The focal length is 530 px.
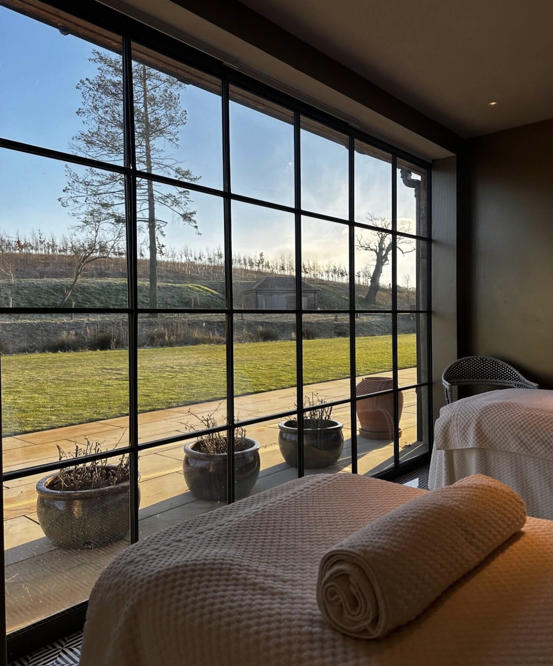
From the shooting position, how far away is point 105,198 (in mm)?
1999

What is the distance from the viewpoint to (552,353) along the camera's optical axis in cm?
375

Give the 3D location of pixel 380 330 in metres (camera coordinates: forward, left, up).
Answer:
(3.55, -0.70, 0.02)

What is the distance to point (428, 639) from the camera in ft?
2.85

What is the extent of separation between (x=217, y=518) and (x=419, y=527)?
0.56 metres

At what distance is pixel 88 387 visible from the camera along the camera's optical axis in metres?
1.98

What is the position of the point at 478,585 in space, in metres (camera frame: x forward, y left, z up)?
(1.03, -0.39, -0.49)

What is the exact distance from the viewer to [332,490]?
153cm

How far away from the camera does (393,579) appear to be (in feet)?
2.95

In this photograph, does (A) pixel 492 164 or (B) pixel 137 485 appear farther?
(A) pixel 492 164

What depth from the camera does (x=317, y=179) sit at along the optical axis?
300 centimetres

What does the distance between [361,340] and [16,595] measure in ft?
7.52

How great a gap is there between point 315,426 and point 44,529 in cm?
157

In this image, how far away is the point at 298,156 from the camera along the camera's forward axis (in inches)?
112

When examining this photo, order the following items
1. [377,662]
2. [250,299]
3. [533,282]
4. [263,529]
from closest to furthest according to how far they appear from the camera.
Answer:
1. [377,662]
2. [263,529]
3. [250,299]
4. [533,282]

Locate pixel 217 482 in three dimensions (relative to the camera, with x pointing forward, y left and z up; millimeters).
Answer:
(2438, 272, -692)

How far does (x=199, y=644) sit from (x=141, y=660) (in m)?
0.18

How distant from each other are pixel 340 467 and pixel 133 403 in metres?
1.55

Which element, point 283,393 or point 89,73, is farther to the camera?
point 283,393

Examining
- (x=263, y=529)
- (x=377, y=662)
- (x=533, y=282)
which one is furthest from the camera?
(x=533, y=282)

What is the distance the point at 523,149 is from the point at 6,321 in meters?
3.61

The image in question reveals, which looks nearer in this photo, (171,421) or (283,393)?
(171,421)

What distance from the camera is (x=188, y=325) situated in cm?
231
